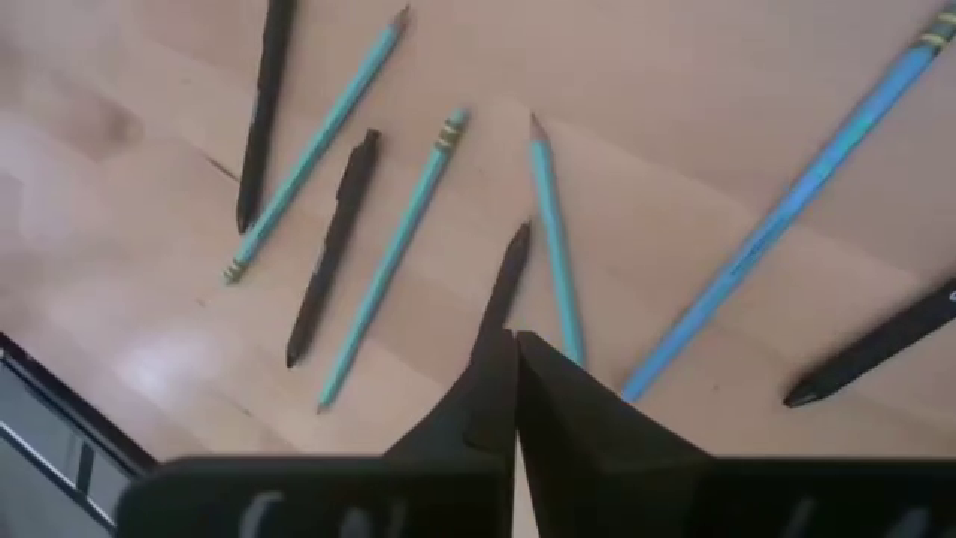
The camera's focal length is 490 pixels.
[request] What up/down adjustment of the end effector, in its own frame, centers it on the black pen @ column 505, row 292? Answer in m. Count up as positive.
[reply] -0.03
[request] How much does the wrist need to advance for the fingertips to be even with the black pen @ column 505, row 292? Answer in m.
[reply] 0.11
